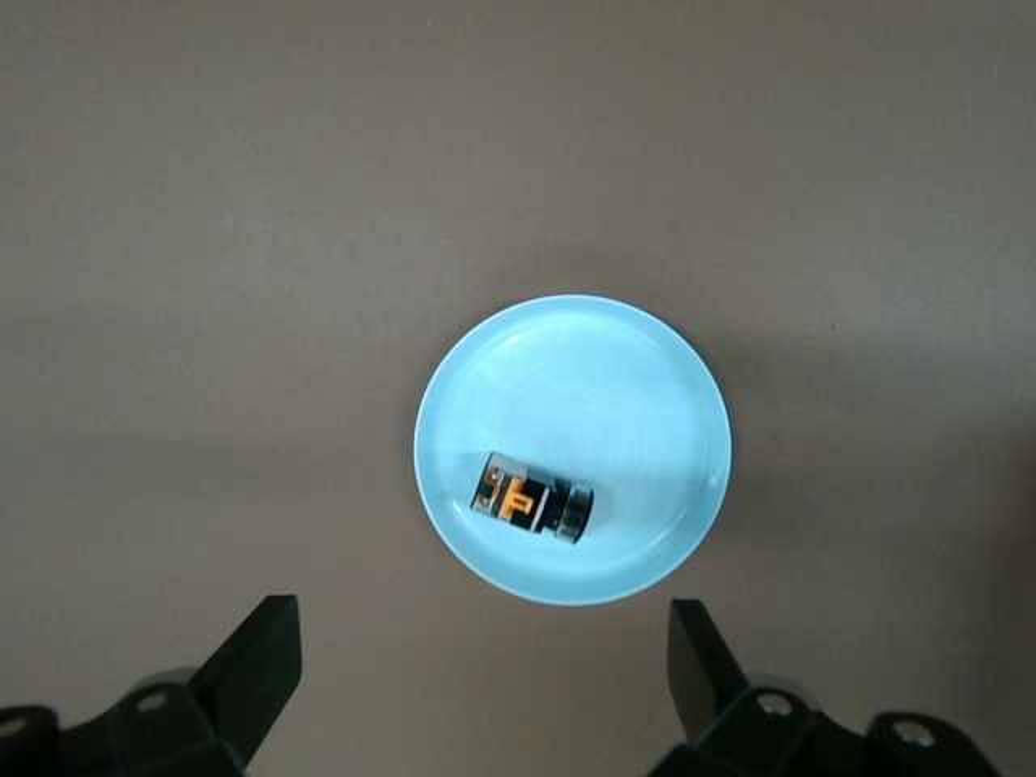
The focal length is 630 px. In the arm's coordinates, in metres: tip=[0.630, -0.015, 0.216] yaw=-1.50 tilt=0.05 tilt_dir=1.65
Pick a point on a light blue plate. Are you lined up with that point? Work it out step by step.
Light blue plate: pixel (580, 387)
Going straight down, the gripper lands at: (523, 473)
Gap right in the picture ~ 0.034 m
Gap up in the picture ~ 0.048 m
Picture right, in the arm's axes = (cos(yaw), sin(yaw)) = (cos(-1.50), sin(-1.50)) = (0.071, -0.997)
Picture up, in the arm's axes = (-sin(yaw), cos(yaw)) = (0.997, 0.071)
Move = gap right * picture right + gap up * picture up = 0.034 * (0.071, -0.997) + 0.048 * (0.997, 0.071) = (0.050, -0.030) m
Target = tip + move = (0.630, -0.015) + (0.050, -0.030) = (0.680, -0.045) m
Distance to move = sqrt(0.050**2 + (-0.030)**2) = 0.058 m
Lined up (within 0.02 m)? 0.058 >= 0.02, so no
